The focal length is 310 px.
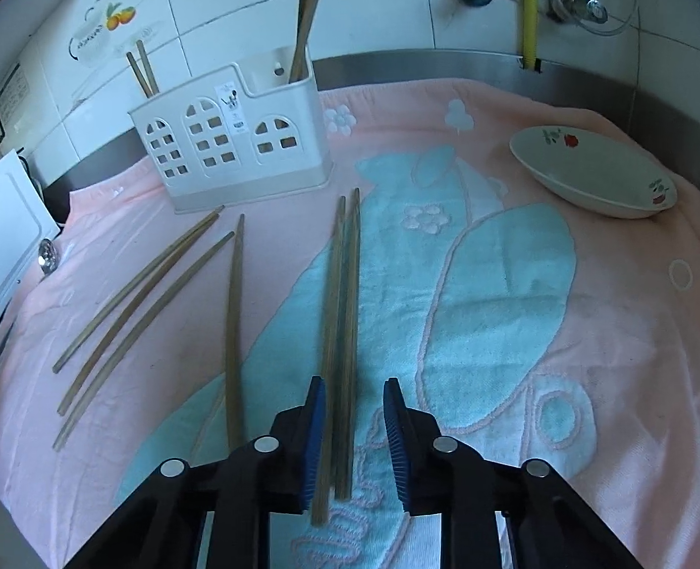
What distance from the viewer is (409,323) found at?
161 millimetres

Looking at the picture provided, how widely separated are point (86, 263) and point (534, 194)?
1.712 ft

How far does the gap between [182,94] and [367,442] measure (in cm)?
30.3

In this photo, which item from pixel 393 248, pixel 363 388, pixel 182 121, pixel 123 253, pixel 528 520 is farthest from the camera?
pixel 123 253

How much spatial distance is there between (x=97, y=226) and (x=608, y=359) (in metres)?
0.61

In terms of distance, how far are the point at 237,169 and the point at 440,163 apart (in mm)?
202

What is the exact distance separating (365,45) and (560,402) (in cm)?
41.0

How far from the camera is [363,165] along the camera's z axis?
0.31m

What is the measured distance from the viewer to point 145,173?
39.1 centimetres

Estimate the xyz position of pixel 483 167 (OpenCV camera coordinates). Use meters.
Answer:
(0.134, -0.121, 0.279)

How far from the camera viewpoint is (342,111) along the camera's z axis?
1.132 feet

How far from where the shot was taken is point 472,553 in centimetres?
3.8

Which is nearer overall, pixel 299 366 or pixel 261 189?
pixel 299 366

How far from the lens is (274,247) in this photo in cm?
23.3

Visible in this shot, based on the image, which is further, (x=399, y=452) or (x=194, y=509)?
(x=399, y=452)

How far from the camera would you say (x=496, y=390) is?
12.7 centimetres

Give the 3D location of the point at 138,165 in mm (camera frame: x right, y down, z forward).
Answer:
(-347, -204, 398)

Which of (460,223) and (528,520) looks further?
(460,223)

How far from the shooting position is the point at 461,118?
0.33 metres

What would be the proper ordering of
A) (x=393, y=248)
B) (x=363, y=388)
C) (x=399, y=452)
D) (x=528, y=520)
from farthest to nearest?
(x=393, y=248)
(x=363, y=388)
(x=399, y=452)
(x=528, y=520)

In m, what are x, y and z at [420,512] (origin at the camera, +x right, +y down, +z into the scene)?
(0.018, 0.056, 0.060)

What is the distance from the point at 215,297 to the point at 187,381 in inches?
2.59

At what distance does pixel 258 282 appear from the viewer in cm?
20.6
